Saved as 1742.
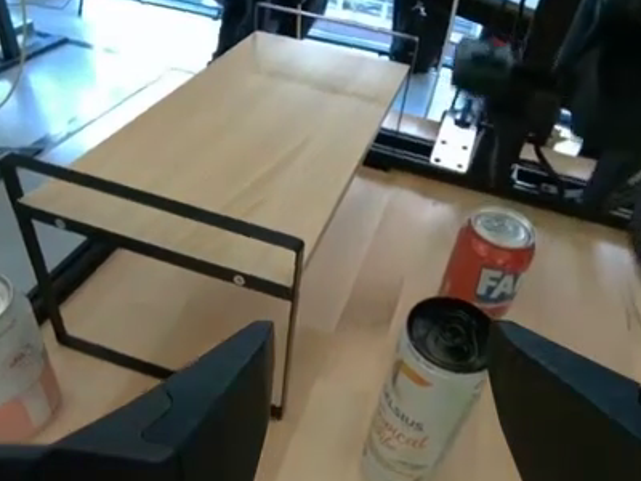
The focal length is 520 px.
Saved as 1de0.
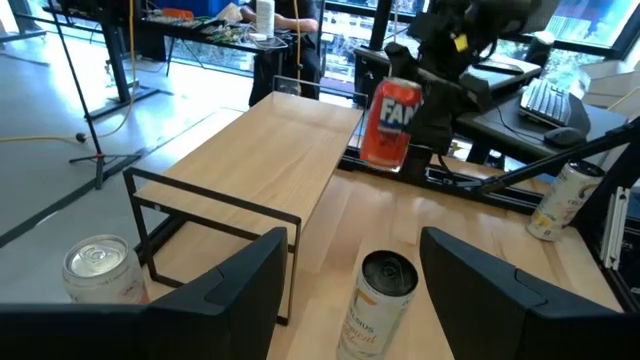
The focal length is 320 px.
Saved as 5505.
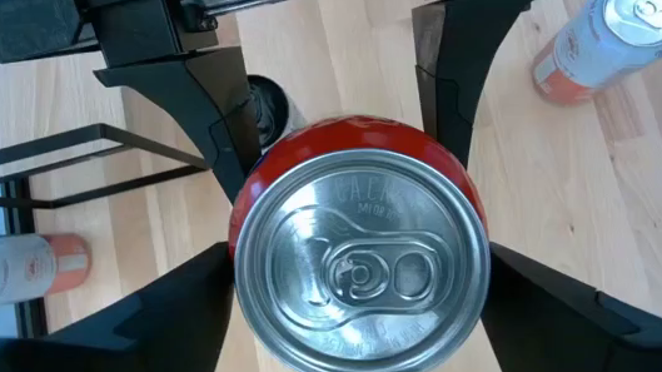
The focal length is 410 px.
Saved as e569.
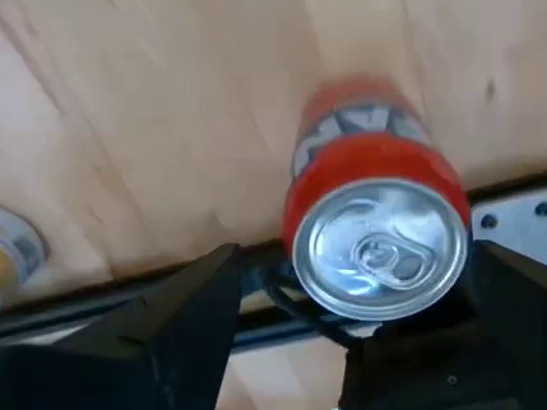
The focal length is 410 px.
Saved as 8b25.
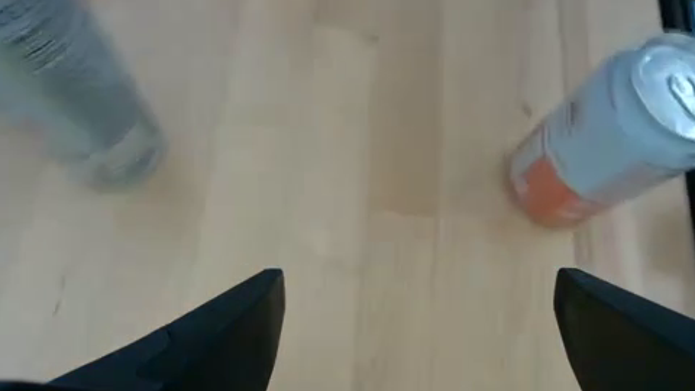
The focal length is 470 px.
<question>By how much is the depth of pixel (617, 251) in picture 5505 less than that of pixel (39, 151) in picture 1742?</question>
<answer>68.9 inches.</answer>
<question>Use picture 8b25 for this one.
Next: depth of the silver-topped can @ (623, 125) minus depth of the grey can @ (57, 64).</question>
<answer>1.0 inches.</answer>
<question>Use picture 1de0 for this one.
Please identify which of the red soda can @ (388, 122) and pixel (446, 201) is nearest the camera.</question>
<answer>The red soda can @ (388, 122).</answer>
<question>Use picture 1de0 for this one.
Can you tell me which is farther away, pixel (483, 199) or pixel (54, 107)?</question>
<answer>Pixel (54, 107).</answer>
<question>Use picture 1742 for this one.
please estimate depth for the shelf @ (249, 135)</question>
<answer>17.6 inches.</answer>
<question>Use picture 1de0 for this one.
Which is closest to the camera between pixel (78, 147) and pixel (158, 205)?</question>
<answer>Pixel (158, 205).</answer>
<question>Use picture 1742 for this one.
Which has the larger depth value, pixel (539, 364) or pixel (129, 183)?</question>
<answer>Pixel (129, 183).</answer>
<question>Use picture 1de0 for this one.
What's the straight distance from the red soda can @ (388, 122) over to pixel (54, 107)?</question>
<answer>123.7 inches.</answer>
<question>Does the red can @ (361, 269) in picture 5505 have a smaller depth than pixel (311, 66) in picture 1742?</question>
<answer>Yes.</answer>
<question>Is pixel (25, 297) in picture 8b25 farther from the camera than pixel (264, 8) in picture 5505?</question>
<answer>No.</answer>
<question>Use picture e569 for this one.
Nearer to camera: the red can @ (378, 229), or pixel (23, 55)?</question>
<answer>The red can @ (378, 229).</answer>
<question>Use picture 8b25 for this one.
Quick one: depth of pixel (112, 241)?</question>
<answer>10.5 inches.</answer>
